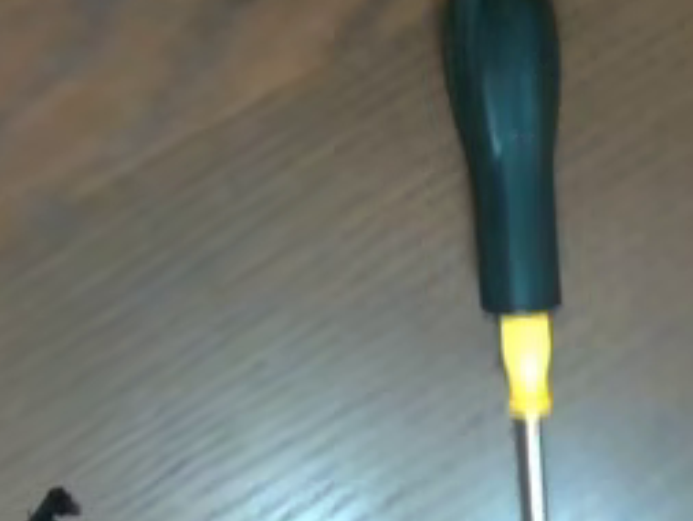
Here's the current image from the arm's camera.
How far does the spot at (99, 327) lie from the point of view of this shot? That's 21.0 centimeters.
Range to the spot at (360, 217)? 20.0 centimeters or so.
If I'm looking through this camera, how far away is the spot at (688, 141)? I'd say 18.9 centimeters.
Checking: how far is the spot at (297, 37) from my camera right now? 19.3 centimeters.
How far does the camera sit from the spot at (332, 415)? Looks like 21.0 centimeters.
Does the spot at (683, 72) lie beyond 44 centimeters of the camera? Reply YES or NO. NO
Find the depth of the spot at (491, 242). Its depth is about 18.6 centimeters.
